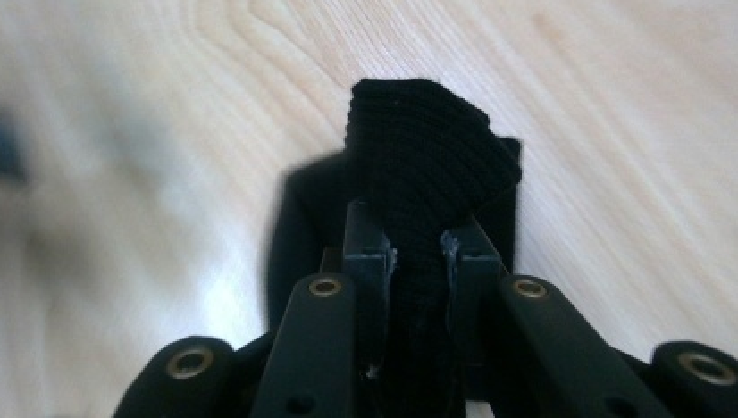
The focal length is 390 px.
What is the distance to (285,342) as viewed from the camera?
5.7 cm

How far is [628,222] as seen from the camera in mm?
142

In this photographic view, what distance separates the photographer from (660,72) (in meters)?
0.162

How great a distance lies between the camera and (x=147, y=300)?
5.33 inches

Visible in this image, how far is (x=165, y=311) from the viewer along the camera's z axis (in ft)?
0.440

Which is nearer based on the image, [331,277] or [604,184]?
[331,277]

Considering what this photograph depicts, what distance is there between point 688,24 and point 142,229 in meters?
0.242

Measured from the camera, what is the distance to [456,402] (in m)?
0.077

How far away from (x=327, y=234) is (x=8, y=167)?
5.45 inches

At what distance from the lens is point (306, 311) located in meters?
0.065

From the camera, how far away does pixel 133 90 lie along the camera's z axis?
16.3cm

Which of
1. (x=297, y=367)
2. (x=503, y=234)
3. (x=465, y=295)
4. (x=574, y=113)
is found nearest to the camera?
(x=297, y=367)

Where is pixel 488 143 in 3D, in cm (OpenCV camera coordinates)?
(2.3, -1.3, 7.6)

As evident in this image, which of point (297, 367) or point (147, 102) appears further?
point (147, 102)

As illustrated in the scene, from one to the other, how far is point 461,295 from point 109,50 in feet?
0.602

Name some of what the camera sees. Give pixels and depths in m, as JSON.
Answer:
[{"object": "table", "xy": [633, 113], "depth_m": 0.156}, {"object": "bunched sock", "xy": [420, 147], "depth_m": 0.077}]

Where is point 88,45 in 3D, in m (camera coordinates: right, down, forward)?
(-0.124, -0.072, 0.170)

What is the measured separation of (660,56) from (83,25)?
25.3cm
